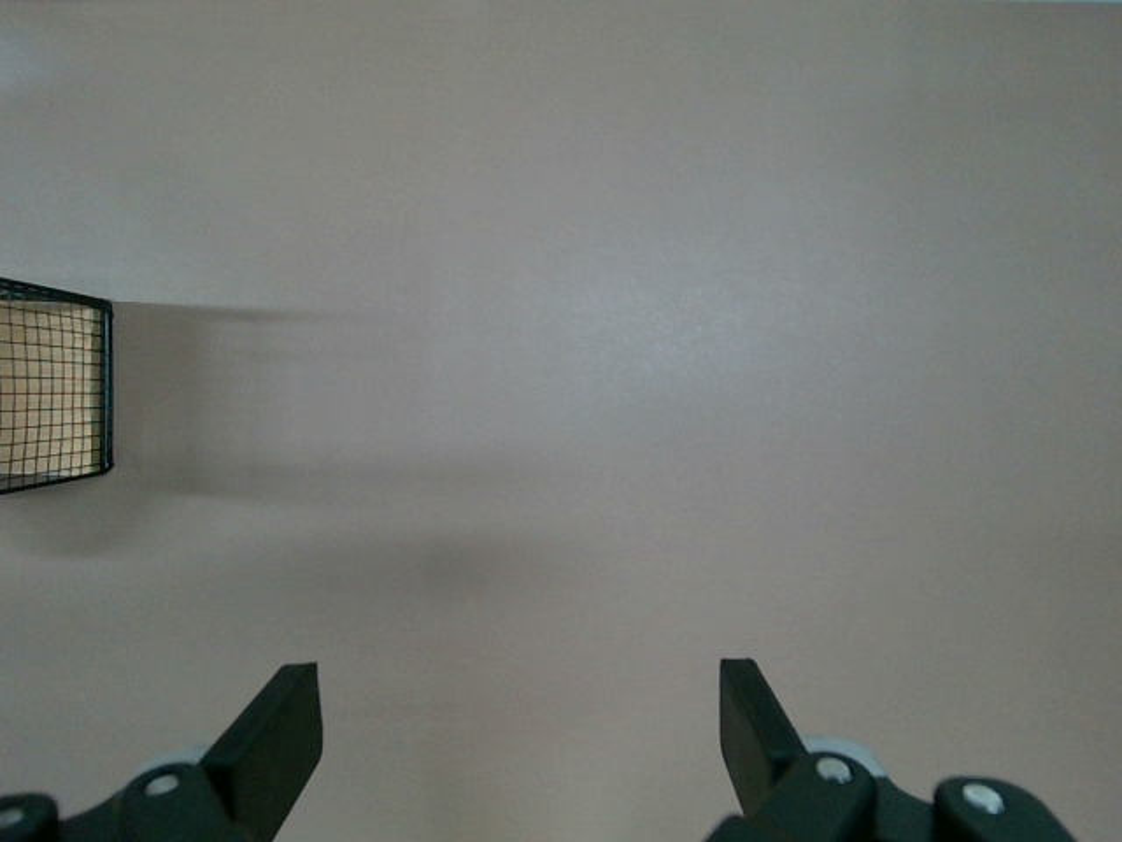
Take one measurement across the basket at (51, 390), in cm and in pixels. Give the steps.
Real span ≈ 16.2 cm
Edge pixels: (56, 290), (56, 483)
Span in the image = 483 − 290 = 193 px
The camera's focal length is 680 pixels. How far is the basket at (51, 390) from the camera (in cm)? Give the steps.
Depth = focal length × real span / span in the image = 680 × 16.2 / 193 = 57.1 cm
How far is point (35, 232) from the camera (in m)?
0.611
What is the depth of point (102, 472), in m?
0.613
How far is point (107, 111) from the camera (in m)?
0.606
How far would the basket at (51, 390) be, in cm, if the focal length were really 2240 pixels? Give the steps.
Depth = focal length × real span / span in the image = 2240 × 16.2 / 193 = 188.0 cm
